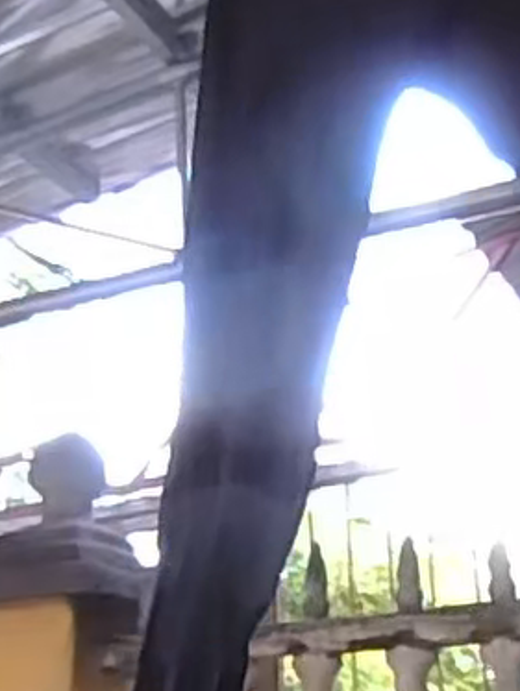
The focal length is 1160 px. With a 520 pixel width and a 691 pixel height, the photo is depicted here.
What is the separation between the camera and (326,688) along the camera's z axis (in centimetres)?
206.1

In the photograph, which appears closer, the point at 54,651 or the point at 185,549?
the point at 185,549

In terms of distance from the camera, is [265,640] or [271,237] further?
[265,640]

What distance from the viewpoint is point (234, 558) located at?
2.833ft

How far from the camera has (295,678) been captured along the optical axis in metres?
2.119

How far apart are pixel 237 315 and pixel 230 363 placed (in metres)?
0.039

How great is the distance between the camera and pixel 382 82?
93.5 centimetres

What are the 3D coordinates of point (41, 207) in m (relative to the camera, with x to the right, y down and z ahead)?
(-0.537, -0.342, 2.907)

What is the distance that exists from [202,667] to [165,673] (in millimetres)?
26

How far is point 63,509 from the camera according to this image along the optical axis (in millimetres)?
2357

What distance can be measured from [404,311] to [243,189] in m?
1.969

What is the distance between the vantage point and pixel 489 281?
9.509 ft

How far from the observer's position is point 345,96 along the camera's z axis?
3.107 ft

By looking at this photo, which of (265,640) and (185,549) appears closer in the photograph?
(185,549)

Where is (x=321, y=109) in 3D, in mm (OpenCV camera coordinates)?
(51, -197, 962)

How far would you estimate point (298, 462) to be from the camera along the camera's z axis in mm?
875

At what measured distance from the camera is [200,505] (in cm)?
88.2

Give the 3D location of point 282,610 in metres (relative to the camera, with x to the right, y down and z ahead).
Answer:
(0.043, 0.496, 2.190)

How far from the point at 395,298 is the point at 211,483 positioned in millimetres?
2118

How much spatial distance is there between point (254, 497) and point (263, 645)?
4.307 feet

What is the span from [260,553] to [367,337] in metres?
2.029
